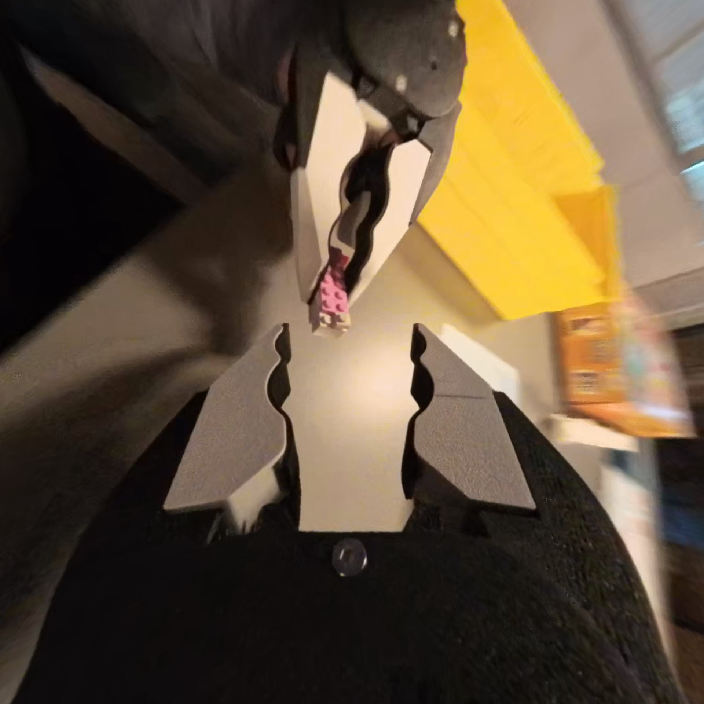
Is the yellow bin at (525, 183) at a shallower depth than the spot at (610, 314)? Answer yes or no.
yes
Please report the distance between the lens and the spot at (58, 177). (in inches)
Maybe 8.2 inches.
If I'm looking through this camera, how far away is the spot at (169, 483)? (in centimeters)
6.6 centimeters, roughly.
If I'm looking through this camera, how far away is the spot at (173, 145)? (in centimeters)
It's 89.5 centimeters away.
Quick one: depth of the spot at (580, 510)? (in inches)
It's roughly 2.4 inches from the lens.
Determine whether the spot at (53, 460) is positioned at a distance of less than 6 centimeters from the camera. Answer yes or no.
no
